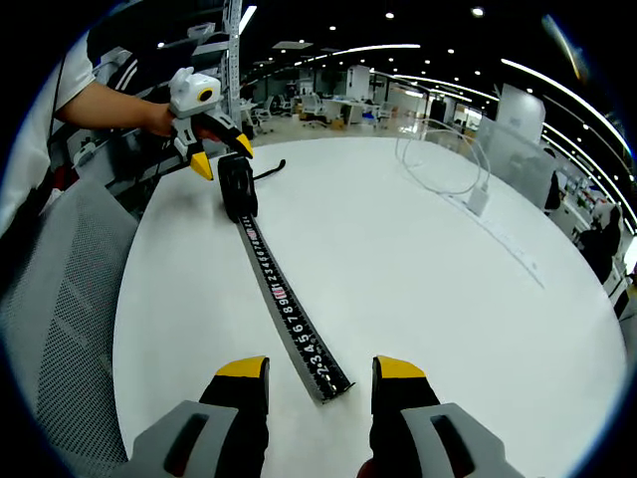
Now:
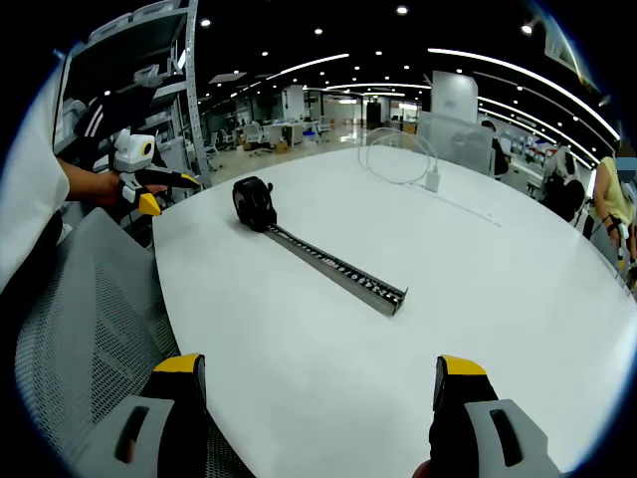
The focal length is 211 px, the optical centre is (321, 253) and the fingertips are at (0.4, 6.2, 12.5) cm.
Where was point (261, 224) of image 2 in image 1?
[236, 213]
